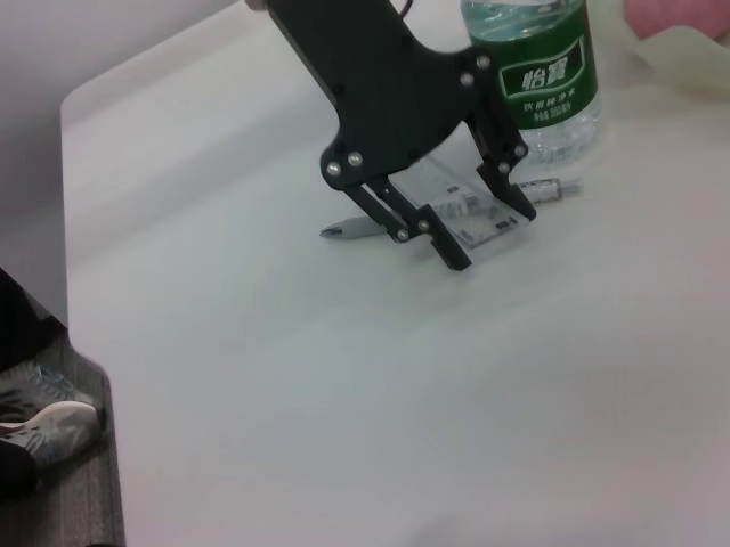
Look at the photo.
[request] How far does the point at <305, 189> lie from the point of view of this shot? Reply in plain English.
[reply] The camera sees the point at <305, 189> at a depth of 0.460 metres.
[request] Say which is nearer to the lens: the point at <610, 489> or the bottle near <535, 78>. Reply in plain English.
[reply] For the point at <610, 489> versus the bottle near <535, 78>, closer to the camera is the point at <610, 489>.
[request] Which has the larger distance to the camera, the point at <610, 529> or the point at <324, 408>? Reply in plain English.
[reply] Of the point at <610, 529> and the point at <324, 408>, the more remote from the camera is the point at <324, 408>.
[request] The point at <545, 172> and the point at <562, 447>: which is further from the camera? Reply in plain English.
[reply] Given the point at <545, 172> and the point at <562, 447>, the farther one from the lens is the point at <545, 172>.
[request] Range to the point at <521, 455>? Reply in plain English.
[reply] In this image, the depth of the point at <521, 455> is roughly 0.277 metres.
